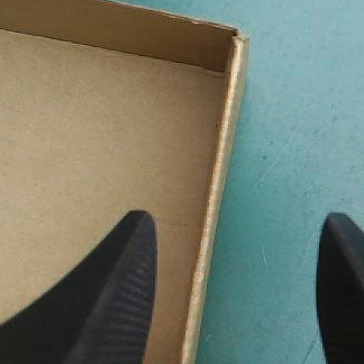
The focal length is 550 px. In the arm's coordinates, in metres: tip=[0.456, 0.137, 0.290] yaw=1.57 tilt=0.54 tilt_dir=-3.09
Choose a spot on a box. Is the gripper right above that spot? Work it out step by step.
Box: pixel (19, 120)
Where the gripper would land: (240, 223)
Offset right in the picture: about -0.131 m
Offset up in the picture: about 0.058 m
Picture right, in the arm's axes = (cos(yaw), sin(yaw)) = (cos(1.57), sin(1.57)) = (0.001, 1.000)
Picture up, in the arm's axes = (-sin(yaw), cos(yaw)) = (-1.000, 0.001)
Move = offset right * picture right + offset up * picture up = -0.131 * (0.001, 1.000) + 0.058 * (-1.000, 0.001) = (-0.058, -0.131) m
Goal = tip + move = (0.456, 0.137) + (-0.058, -0.131) = (0.398, 0.006) m
Length of the move = sqrt((-0.058)^2 + (-0.131)^2) = 0.143 m
Lined up (within 0.02 m)? 0.143 >= 0.02, so no
